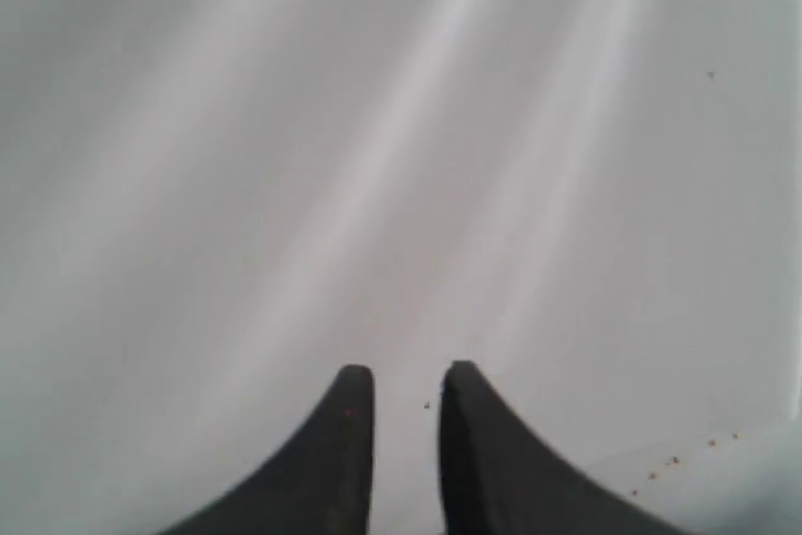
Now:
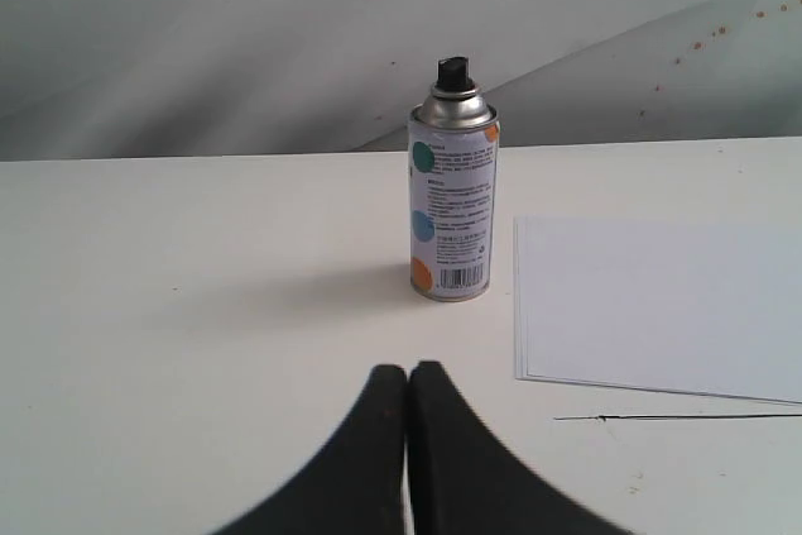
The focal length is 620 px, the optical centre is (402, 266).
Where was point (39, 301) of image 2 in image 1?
out of view
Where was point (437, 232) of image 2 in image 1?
out of view
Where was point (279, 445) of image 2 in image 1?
out of view
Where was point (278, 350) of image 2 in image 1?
out of view
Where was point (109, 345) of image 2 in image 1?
out of view
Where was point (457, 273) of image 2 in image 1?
out of view
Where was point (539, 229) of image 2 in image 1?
out of view
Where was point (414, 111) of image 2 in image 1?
out of view
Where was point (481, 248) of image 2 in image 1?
out of view
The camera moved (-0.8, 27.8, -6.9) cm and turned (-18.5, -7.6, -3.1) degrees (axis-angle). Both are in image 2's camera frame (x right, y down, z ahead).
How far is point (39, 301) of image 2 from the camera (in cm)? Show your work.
Match in image 1: out of view, so can't triangulate
Depth ~ 47.1 cm
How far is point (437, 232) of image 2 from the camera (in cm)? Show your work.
Match in image 1: out of view, so can't triangulate
Depth ~ 42.4 cm
